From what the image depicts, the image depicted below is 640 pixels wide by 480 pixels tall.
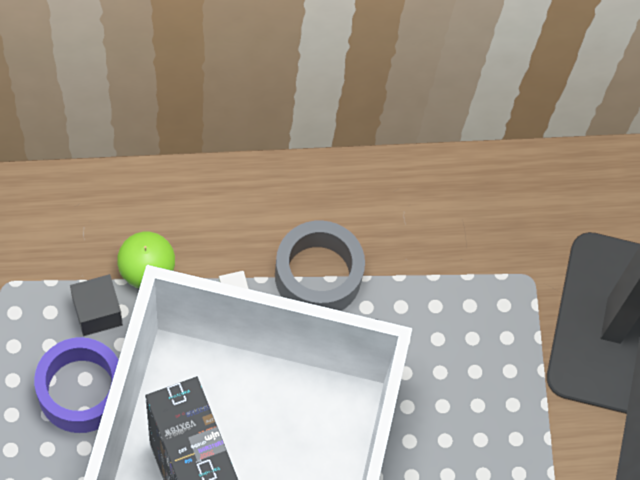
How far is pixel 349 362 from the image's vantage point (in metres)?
1.98

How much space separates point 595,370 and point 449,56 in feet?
1.62

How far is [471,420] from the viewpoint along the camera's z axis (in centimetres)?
201.6

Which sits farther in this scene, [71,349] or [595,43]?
[595,43]

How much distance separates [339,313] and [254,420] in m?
0.20

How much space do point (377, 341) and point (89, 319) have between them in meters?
0.34

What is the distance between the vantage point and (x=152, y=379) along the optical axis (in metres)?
2.01

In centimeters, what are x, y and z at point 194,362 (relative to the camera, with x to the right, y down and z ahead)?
(-14.8, 14.5, 201.8)

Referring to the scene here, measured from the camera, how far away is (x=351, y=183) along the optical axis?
2.13 meters

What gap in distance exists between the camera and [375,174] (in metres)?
2.13

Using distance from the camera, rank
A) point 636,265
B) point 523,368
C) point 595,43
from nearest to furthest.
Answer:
point 636,265 < point 523,368 < point 595,43

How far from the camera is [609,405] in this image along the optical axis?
202.6 cm

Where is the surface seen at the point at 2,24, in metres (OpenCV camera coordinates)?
(-0.393, -0.267, 2.114)

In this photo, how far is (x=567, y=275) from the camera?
2.09m

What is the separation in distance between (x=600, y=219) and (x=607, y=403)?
24.3cm

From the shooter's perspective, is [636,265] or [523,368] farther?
[523,368]

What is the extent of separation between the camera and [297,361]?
2.02 metres
